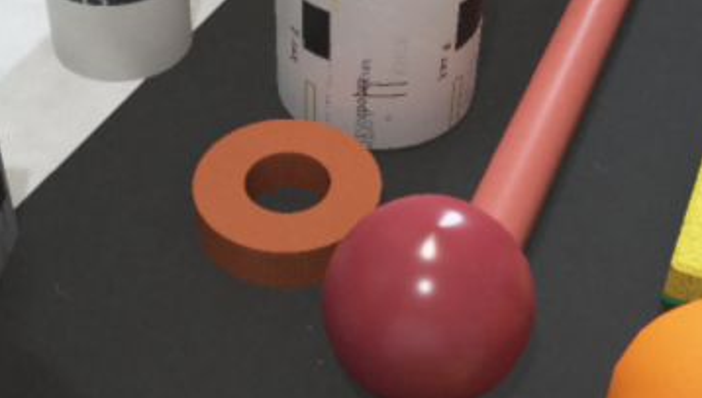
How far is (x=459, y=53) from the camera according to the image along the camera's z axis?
1.592 feet

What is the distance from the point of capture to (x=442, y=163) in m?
0.51

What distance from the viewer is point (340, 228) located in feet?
1.49

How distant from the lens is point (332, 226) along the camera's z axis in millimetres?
455

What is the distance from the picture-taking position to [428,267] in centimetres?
38.0
